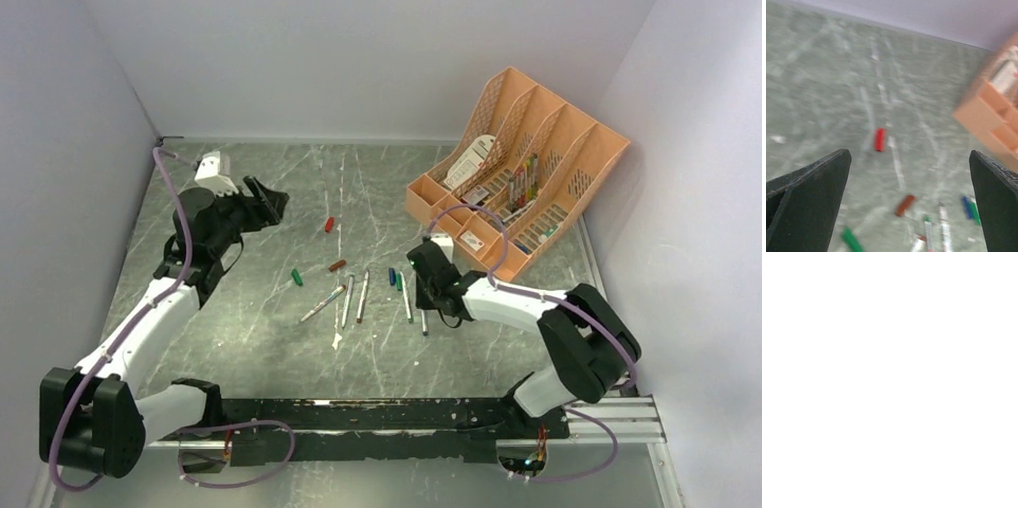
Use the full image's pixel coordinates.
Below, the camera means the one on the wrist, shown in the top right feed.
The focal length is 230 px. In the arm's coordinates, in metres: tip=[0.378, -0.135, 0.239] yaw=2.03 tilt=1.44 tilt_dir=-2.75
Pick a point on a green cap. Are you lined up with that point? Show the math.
Green cap: at (853, 240)
Where the gripper would land if lowered straight down: (836, 210)
Error right in the image: about 0.029 m
Error up in the image: about -0.037 m
Image right, in the arm's axes = (cos(yaw), sin(yaw)) = (cos(2.03), sin(2.03)) = (-0.443, 0.896)
Image up, in the arm's axes = (-sin(yaw), cos(yaw)) = (-0.896, -0.443)
Move = error right * image right + error up * image up = 0.029 * (-0.443, 0.896) + (-0.037) * (-0.896, -0.443) = (0.020, 0.042) m
Target = tip + move = (0.378, -0.135) + (0.020, 0.042) = (0.398, -0.093) m
Distance to move = sqrt(0.020^2 + 0.042^2) = 0.047 m
Lined up (within 0.02 m)? 0.047 >= 0.02, so no
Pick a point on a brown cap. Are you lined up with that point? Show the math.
Brown cap: at (905, 205)
Where the gripper would land if lowered straight down: (836, 210)
Error right in the image: about 0.105 m
Error up in the image: about 0.018 m
Image right, in the arm's axes = (cos(yaw), sin(yaw)) = (cos(2.03), sin(2.03)) = (-0.443, 0.896)
Image up, in the arm's axes = (-sin(yaw), cos(yaw)) = (-0.896, -0.443)
Move = error right * image right + error up * image up = 0.105 * (-0.443, 0.896) + 0.018 * (-0.896, -0.443) = (-0.063, 0.086) m
Target = tip + move = (0.378, -0.135) + (-0.063, 0.086) = (0.315, -0.049) m
Distance to move = sqrt((-0.063)^2 + 0.086^2) = 0.107 m
Lined up (within 0.02 m)? 0.107 >= 0.02, so no
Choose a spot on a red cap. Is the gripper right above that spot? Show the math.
Red cap: at (879, 139)
Where the gripper would land if lowered straight down: (836, 210)
Error right in the image: about 0.048 m
Error up in the image: about 0.121 m
Image right, in the arm's axes = (cos(yaw), sin(yaw)) = (cos(2.03), sin(2.03)) = (-0.443, 0.896)
Image up, in the arm's axes = (-sin(yaw), cos(yaw)) = (-0.896, -0.443)
Move = error right * image right + error up * image up = 0.048 * (-0.443, 0.896) + 0.121 * (-0.896, -0.443) = (-0.130, -0.011) m
Target = tip + move = (0.378, -0.135) + (-0.130, -0.011) = (0.248, -0.146) m
Distance to move = sqrt((-0.130)^2 + (-0.011)^2) = 0.130 m
Lined up (within 0.02 m)? 0.130 >= 0.02, so no
